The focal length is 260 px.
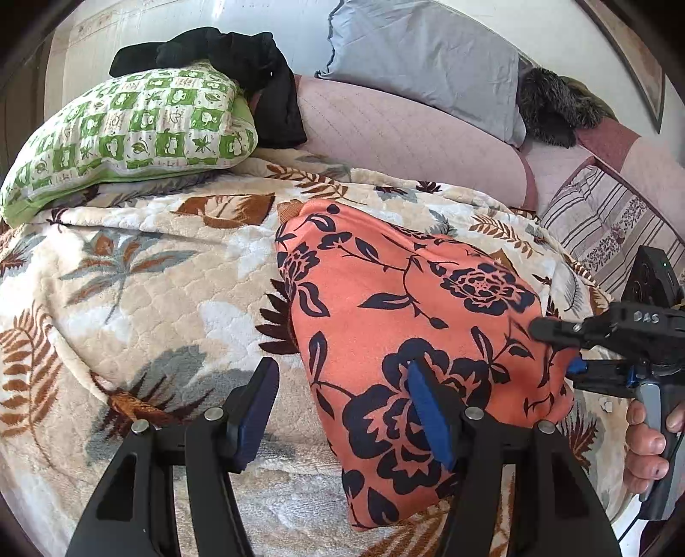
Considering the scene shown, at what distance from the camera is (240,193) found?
34.3 cm

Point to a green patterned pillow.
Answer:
(129, 133)

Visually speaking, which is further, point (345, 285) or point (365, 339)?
point (345, 285)

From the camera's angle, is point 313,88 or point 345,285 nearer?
point 345,285

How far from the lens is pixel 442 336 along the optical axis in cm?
14.2

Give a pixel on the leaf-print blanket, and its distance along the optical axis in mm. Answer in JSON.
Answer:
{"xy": [141, 309], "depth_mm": 179}

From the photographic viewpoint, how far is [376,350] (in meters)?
0.133

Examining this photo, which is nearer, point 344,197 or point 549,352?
point 549,352

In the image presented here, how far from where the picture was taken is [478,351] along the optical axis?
0.452ft

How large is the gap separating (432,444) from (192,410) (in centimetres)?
14.8

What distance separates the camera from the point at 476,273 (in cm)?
19.3

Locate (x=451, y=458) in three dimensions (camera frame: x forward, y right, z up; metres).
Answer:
(0.062, 0.033, -0.049)

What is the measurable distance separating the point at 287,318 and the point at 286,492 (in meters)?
0.139

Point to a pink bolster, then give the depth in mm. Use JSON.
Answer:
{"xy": [407, 137], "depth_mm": 459}

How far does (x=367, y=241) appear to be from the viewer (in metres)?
0.203

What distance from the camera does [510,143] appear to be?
594mm

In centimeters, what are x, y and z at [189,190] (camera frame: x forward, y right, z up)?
(32.0, -22.4, 15.4)

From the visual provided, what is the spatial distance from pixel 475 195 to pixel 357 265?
0.504 metres

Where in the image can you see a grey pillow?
[428, 64]

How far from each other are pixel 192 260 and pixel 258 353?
12.8cm

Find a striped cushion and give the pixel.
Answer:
(608,227)

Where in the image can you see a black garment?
(240, 64)

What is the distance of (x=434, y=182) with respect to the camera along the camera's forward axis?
511 mm
